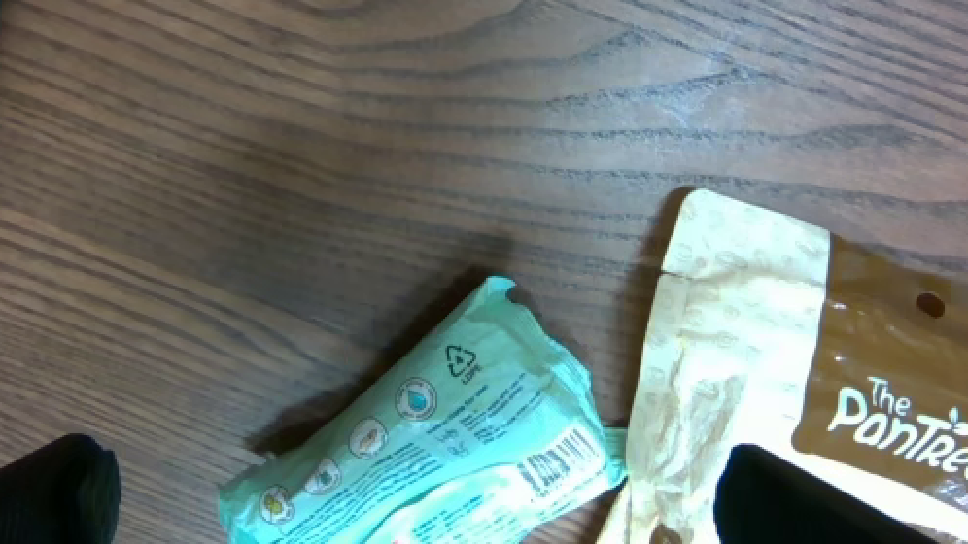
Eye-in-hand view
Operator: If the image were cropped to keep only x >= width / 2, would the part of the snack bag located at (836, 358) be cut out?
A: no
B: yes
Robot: A
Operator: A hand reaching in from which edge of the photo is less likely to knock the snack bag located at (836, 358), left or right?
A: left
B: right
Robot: A
